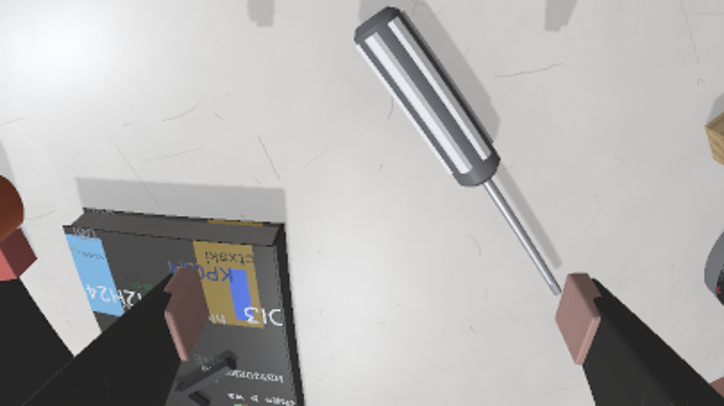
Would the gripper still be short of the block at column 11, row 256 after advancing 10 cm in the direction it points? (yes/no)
no
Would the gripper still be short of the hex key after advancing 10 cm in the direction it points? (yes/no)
no
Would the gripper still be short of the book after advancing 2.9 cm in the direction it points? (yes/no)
yes
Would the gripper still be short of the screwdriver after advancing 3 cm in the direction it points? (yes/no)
yes
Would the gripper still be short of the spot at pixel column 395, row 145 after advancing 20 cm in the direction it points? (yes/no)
no
